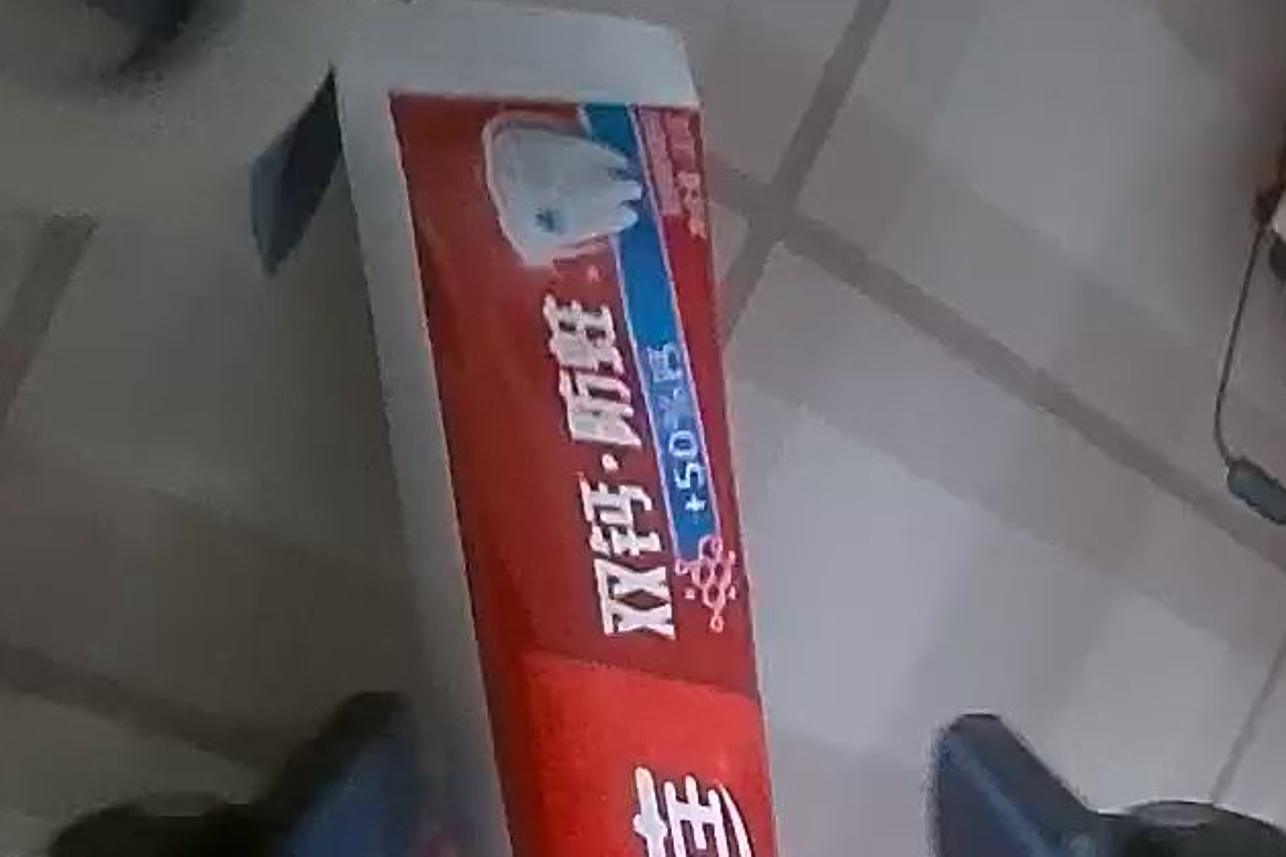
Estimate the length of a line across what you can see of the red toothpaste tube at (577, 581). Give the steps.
Physical size ≈ 2.7 cm
Opposite edges: (417, 600), (746, 563)
Size in pixels = √((746 − 417)² + (600 − 563)²) = 331 px
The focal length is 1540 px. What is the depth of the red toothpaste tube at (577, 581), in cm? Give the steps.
Distance from the camera = focal length × physical size ÷ size in pixels = 1540 × 2.7 ÷ 331 = 12.6 cm
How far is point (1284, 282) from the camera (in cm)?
22.8
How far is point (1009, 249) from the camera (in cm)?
19.4
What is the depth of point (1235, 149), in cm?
21.5
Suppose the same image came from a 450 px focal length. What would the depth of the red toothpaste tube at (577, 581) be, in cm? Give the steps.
Distance from the camera = focal length × physical size ÷ size in pixels = 450 × 2.7 ÷ 331 = 3.7 cm
